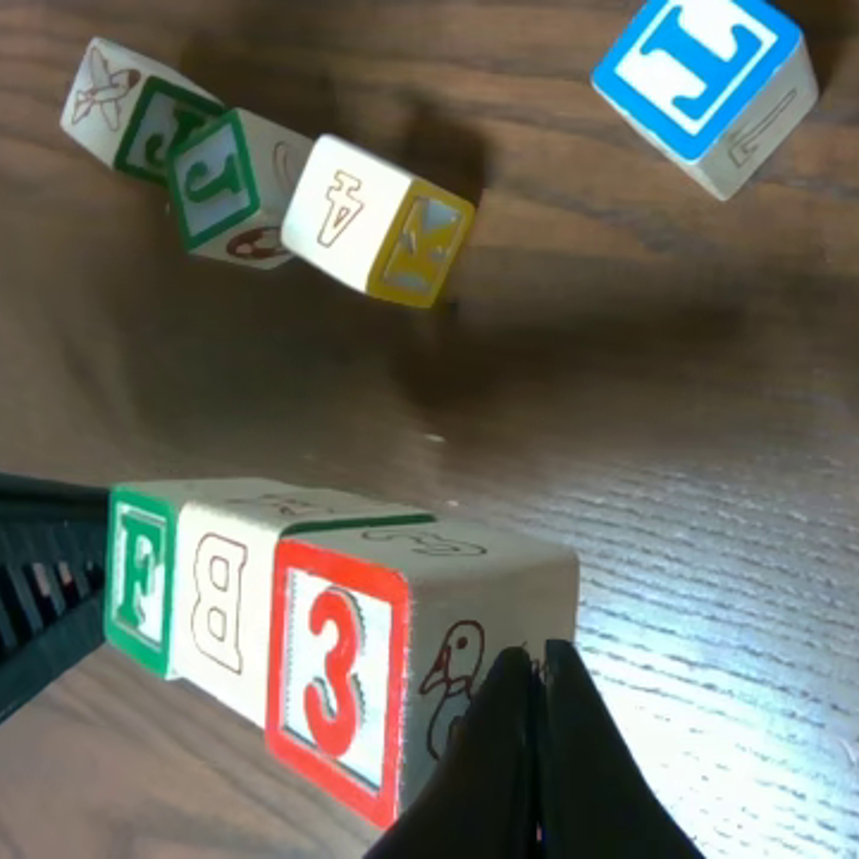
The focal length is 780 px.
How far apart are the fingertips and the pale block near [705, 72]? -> The separation between the fingertips and the pale block near [705, 72] measures 11.7 centimetres.
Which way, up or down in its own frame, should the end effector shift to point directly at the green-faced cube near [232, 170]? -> For pointing at the green-faced cube near [232, 170], the required vertical shift in the gripper's frame is up.
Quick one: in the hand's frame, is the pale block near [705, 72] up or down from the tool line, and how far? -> The up/down offset of the pale block near [705, 72] from the tool axis, in the tool frame, is 7.1 centimetres up.
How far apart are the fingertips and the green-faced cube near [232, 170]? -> The separation between the fingertips and the green-faced cube near [232, 170] measures 16.1 centimetres.
